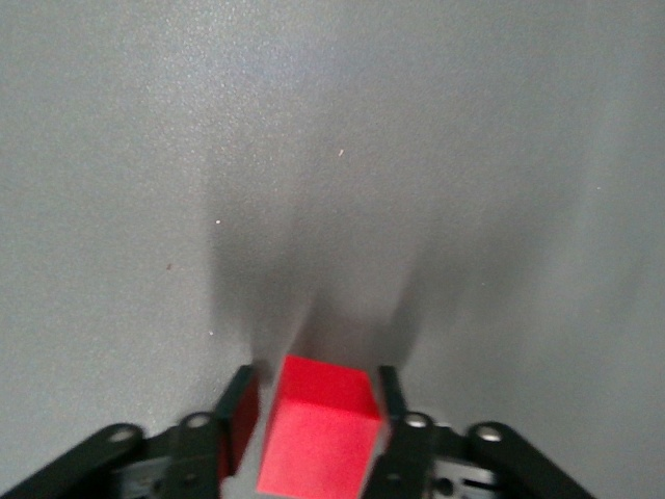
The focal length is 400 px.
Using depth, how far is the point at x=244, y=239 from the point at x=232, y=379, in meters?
Approximately 0.051 meters.
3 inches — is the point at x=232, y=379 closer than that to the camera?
no
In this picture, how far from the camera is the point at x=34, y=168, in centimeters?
About 13.9 centimeters.
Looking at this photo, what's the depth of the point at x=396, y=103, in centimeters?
The camera is 14.5 centimeters from the point at x=396, y=103.
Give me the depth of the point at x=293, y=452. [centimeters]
Around 12.7 centimeters.
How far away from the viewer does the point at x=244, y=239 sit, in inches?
Its depth is about 5.9 inches.
